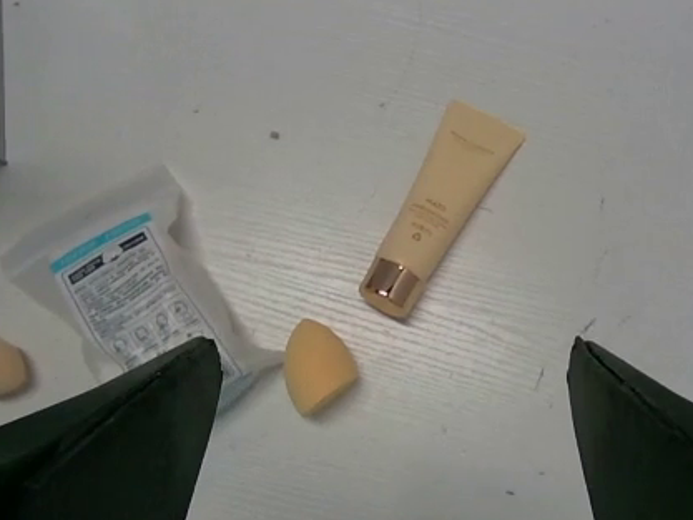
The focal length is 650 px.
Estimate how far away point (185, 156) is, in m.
0.422
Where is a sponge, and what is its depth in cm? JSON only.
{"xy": [318, 363], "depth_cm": 36.3}
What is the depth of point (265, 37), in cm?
43.9
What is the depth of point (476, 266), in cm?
40.7
